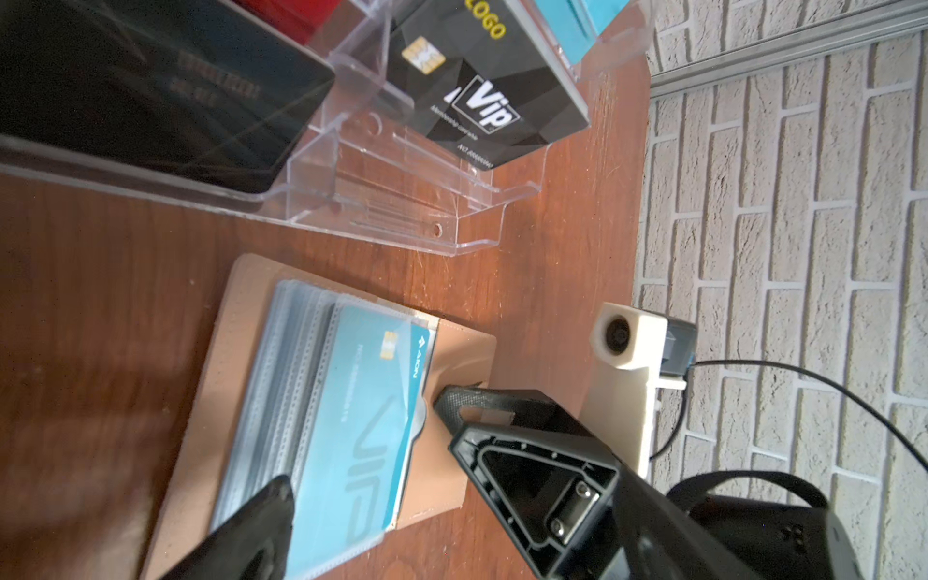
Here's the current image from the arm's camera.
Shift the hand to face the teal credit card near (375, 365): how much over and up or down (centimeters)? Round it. Shift it 3 cm left and 0 cm up.
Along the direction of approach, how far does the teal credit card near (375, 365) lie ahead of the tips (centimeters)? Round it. I'd say 5 cm.
